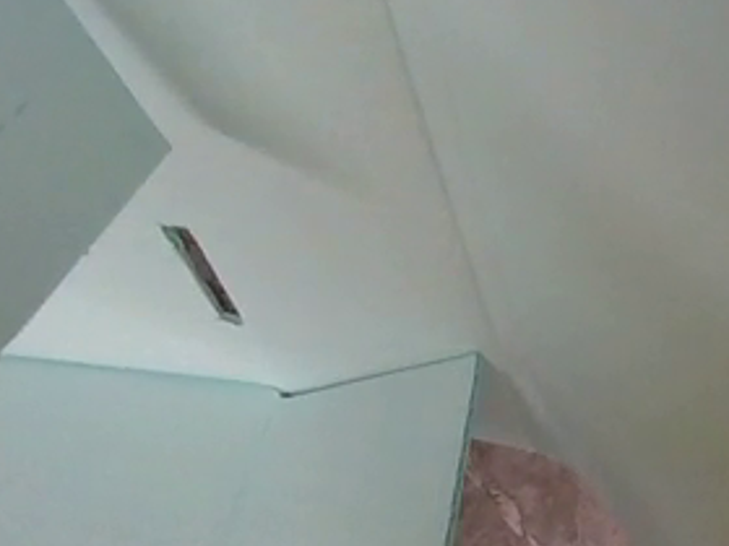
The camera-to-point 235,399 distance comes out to 156 millimetres.
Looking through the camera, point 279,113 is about 106 millimetres away.
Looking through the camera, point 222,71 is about 103 millimetres away.
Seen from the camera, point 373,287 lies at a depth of 127 millimetres.
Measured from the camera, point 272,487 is 145 millimetres away.
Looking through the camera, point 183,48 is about 102 millimetres away.
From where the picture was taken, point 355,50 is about 96 millimetres away.
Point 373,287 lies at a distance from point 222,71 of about 36 millimetres.
